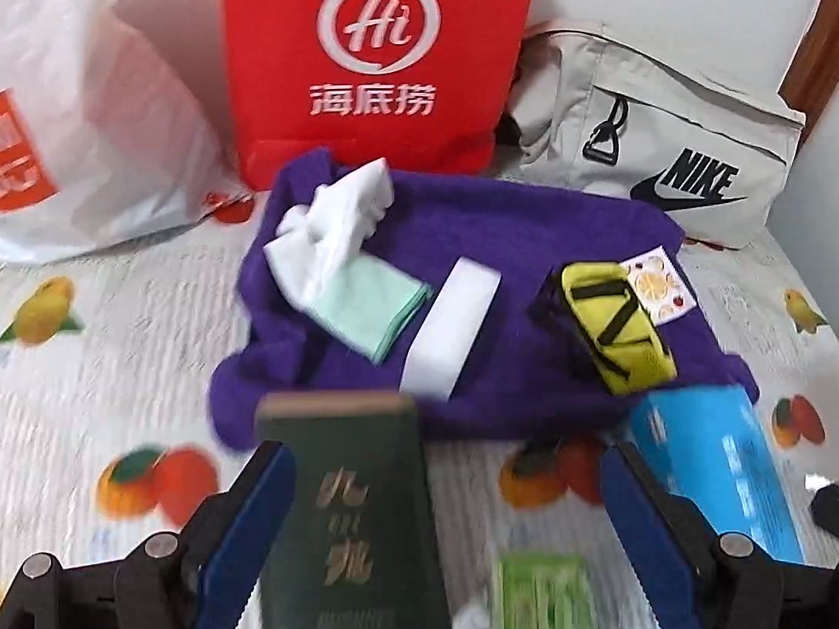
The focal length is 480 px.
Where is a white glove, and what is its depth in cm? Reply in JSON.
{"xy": [339, 225], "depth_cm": 30.1}
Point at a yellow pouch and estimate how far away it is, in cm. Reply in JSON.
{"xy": [619, 330], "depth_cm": 33.0}
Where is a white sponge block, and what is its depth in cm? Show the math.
Position in the image: (453, 327)
Endpoints: (424, 320), (474, 342)
Apparent size = √((474 − 424)² + (342 − 320)²) = 55 px
Physical size ≈ 3.1 cm
Depth = focal length × physical size ÷ apparent size = 480 × 3.1 ÷ 55 = 27.1 cm
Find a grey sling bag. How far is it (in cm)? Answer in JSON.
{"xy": [658, 141], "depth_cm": 37.6}
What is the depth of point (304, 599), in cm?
16.1
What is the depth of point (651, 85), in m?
0.354
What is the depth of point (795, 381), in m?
0.370
